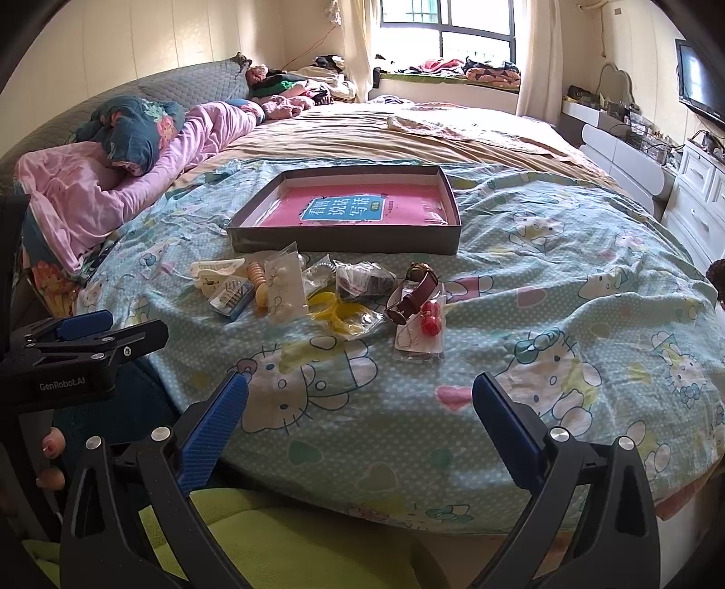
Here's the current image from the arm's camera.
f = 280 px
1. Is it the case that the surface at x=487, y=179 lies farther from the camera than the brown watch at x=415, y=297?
Yes
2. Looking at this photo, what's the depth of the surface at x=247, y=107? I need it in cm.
116.3 cm
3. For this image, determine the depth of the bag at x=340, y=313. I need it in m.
0.252 m
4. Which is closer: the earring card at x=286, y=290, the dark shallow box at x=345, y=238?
The earring card
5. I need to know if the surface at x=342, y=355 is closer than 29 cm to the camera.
Yes
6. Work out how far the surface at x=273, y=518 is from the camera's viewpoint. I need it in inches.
7.2 in
